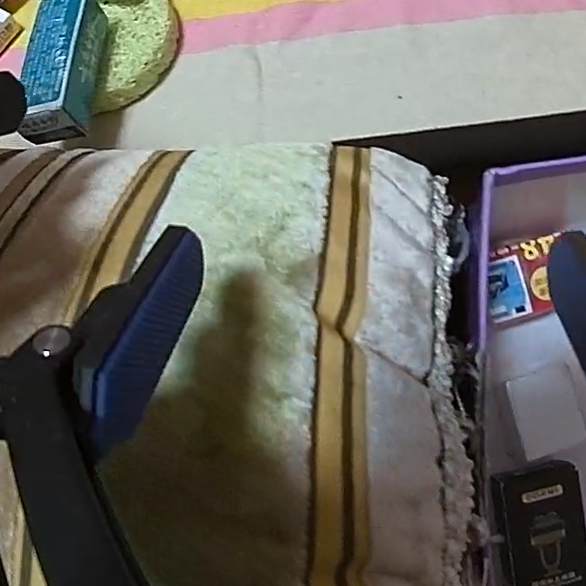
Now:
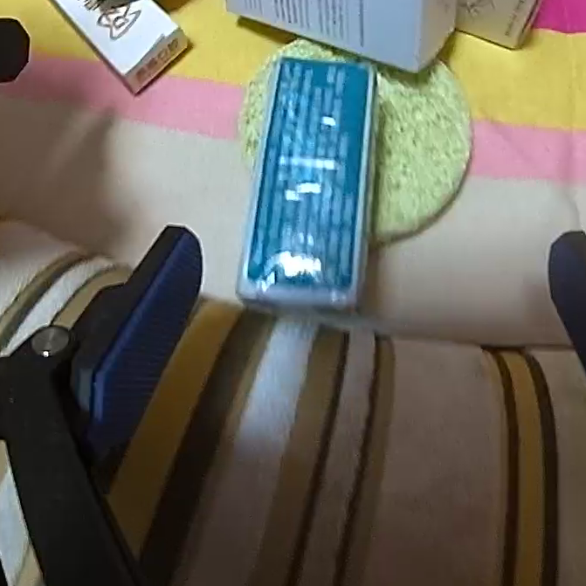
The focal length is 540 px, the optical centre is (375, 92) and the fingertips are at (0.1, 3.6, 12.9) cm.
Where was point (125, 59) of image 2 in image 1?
out of view
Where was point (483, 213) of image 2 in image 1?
[188, 74]
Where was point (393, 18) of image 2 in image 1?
out of view
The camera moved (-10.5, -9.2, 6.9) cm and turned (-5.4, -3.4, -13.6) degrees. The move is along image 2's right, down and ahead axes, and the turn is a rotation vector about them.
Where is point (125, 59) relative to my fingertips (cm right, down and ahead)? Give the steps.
Match in image 1: out of view, so can't triangulate
Estimated depth ≈ 18.6 cm
Right of the camera ≈ -9.3 cm
Down from the camera ≈ -1.2 cm
Offset = (right, down, depth) - fingertips = (-9.3, -1.2, 18.6) - (0.1, 3.6, 12.9) = (-9.4, -4.8, 5.7) cm
Between the fingers? no
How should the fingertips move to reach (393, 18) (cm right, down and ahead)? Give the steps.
Match in image 1: out of view, so can't triangulate
Estimated depth ≈ 16.4 cm
Right of the camera = (x - centre x) × depth / focal length = (393 - 375) × 16.4 / 540 = 0.5 cm
Down from the camera = (y - centre y) × depth / focal length = (18 - 92) × 16.4 / 540 = -2.2 cm
Offset = (right, down, depth) - fingertips = (0.5, -2.2, 16.4) - (0.1, 3.6, 12.9) = (0.4, -5.8, 3.5) cm
Between the fingers? no
